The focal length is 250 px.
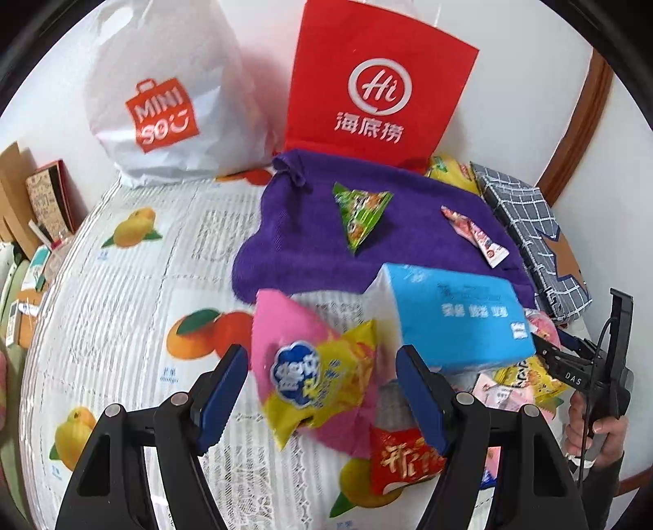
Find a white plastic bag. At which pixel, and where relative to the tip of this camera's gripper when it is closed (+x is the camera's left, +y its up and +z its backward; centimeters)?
(163, 98), offset (17.8, 24.5, -5.2)

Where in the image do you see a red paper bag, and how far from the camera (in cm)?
[376, 85], 24.1 cm

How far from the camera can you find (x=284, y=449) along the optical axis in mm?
145

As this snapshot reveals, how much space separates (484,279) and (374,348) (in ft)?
0.425

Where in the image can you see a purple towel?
(310, 244)

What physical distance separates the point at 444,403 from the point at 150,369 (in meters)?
0.198

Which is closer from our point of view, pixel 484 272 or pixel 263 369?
pixel 263 369

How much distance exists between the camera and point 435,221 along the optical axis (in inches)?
12.94

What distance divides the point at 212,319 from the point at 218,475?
0.125 m

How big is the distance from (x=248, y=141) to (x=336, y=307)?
246mm

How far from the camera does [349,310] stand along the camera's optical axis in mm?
222

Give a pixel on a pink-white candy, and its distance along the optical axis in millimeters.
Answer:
[476,234], 304 millimeters

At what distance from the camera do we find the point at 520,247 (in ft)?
0.986

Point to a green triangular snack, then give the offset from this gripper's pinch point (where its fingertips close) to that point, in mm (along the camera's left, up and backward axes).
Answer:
(361, 214), offset (-41, 104, -112)

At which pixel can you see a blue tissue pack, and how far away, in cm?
(453, 314), 16.5 cm

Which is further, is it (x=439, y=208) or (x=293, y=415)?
(x=439, y=208)

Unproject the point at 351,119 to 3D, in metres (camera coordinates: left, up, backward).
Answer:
(-0.041, 0.221, -0.285)

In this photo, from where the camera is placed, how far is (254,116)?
26.7 centimetres

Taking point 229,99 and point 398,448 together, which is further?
point 229,99

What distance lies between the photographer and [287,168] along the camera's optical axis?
293 mm

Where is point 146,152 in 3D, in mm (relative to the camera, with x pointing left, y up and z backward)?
(226, 169, -232)

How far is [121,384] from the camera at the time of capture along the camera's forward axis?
0.142 meters

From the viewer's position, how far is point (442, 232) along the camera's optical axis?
0.317 m
